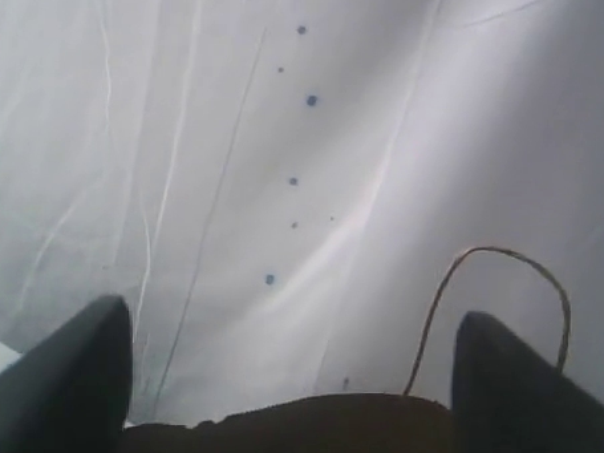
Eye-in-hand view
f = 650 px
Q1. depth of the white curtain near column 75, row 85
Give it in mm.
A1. 720 millimetres from the camera.

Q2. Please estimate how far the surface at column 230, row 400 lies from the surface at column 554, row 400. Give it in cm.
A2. roughly 69 centimetres

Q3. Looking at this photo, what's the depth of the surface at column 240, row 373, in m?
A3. Close to 0.73 metres.

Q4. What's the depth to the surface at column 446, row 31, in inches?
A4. Roughly 21 inches.

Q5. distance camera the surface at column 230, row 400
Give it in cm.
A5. It's roughly 75 centimetres from the lens.

